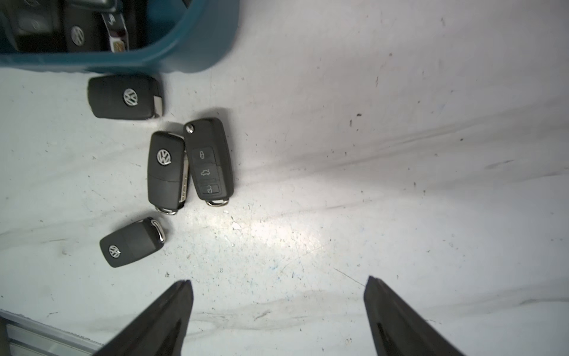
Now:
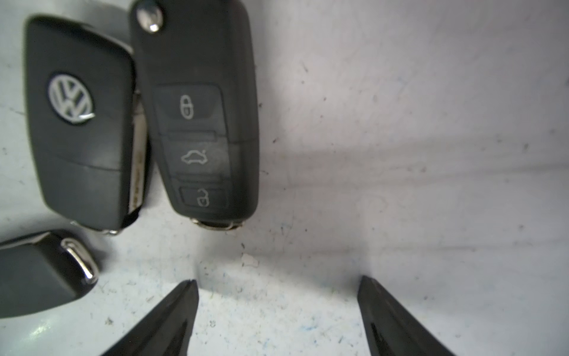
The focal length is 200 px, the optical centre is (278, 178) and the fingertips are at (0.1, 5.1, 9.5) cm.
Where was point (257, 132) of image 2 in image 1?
[229, 161]
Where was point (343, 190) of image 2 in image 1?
[272, 182]
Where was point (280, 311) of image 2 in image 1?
[255, 257]
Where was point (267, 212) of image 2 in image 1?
[241, 198]
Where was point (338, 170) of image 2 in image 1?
[268, 174]
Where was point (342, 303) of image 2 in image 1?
[287, 248]
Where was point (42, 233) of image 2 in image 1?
[141, 219]
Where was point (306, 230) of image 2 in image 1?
[260, 205]
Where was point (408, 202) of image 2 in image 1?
[304, 185]
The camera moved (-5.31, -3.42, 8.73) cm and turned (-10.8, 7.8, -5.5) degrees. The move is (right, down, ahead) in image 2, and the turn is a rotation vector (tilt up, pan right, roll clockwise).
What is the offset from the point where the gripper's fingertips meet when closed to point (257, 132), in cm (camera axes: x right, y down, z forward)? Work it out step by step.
In image 1: (229, 161)
Lens distortion: small
Without the rotation = (229, 161) rotated by (10.8, -7.8, 5.5) degrees = (200, 114)
Parallax in x = 200 - 257 = -57 px
Pixels from centre = 200 - 278 = -78 px
Depth = (focal length * move right - pixels from centre * move ahead) / parallax = (200 * (-5.31) - (-78) * 8.73) / (-57) = (-1062 - (-680.94)) / (-57) = -381.06 / (-57) = 6.7 cm
Right of the camera = (x - centre x) * depth / focal length = (257 - 278) * 6.7 / 200 = -0.7 cm
Down from the camera = (y - centre y) * depth / focal length = (132 - 178) * 6.7 / 200 = -1.5 cm
From the fingertips = (right, down, depth) - fingertips = (-0.7, -1.5, 6.7) - (0.1, 5.1, 9.5) = (-0.8, -6.6, -2.8) cm
Between the fingers? no
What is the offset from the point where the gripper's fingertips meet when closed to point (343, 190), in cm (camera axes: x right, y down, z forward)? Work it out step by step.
In image 1: (272, 182)
Lens distortion: small
Without the rotation = (272, 182) rotated by (10.8, -7.8, 5.5) degrees = (246, 142)
Parallax in x = 246 - 343 = -97 px
Pixels from centre = 246 - 278 = -32 px
Depth = (focal length * move right - pixels from centre * move ahead) / parallax = (200 * (-5.31) - (-32) * 8.73) / (-97) = (-1062 - (-279.36)) / (-97) = -782.64 / (-97) = 8.1 cm
Right of the camera = (x - centre x) * depth / focal length = (343 - 278) * 8.1 / 200 = 2.6 cm
Down from the camera = (y - centre y) * depth / focal length = (190 - 178) * 8.1 / 200 = 0.5 cm
From the fingertips = (right, down, depth) - fingertips = (2.6, 0.5, 8.1) - (0.1, 5.1, 9.5) = (2.5, -4.6, -1.4) cm
Between the fingers? no
